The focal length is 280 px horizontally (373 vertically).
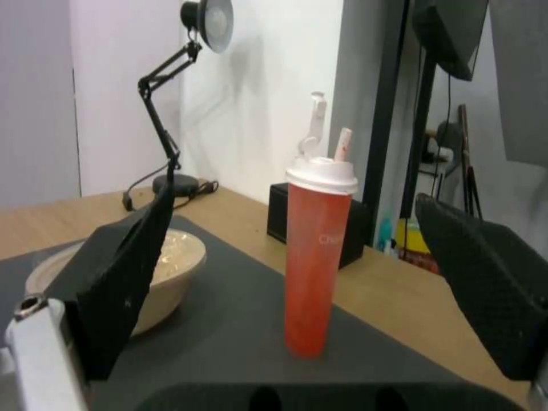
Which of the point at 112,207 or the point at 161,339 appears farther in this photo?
the point at 112,207

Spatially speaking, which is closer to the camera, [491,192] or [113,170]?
[113,170]

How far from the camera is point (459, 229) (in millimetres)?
94

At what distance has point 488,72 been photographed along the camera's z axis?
79.87 inches

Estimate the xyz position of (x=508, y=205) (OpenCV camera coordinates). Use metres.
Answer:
(1.755, 0.003, 2.061)

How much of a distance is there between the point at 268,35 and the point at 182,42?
43.2cm

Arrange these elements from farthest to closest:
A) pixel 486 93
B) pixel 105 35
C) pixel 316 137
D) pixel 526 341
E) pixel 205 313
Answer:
pixel 486 93, pixel 105 35, pixel 205 313, pixel 316 137, pixel 526 341

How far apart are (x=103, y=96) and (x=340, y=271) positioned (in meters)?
1.009

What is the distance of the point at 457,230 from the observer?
95 mm

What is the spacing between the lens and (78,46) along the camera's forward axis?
3.309ft

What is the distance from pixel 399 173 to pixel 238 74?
68.6 cm

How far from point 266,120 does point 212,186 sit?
248 millimetres

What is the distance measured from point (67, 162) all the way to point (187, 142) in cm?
45.9

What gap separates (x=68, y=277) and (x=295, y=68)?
0.762m

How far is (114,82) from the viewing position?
1.043 m

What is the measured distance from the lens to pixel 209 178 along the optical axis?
1.096m

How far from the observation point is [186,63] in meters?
0.817

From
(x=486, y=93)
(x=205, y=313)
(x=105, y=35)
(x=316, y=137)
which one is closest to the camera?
(x=316, y=137)

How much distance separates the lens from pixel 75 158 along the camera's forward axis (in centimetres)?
109.1

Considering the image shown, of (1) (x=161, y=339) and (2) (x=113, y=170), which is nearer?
(1) (x=161, y=339)

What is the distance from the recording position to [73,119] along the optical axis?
3.481 feet

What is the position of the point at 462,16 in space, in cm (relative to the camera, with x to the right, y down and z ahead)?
(49.6, -37.5, 72.6)

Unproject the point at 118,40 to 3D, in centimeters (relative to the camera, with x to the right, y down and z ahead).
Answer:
(-57.5, -45.2, 100.9)
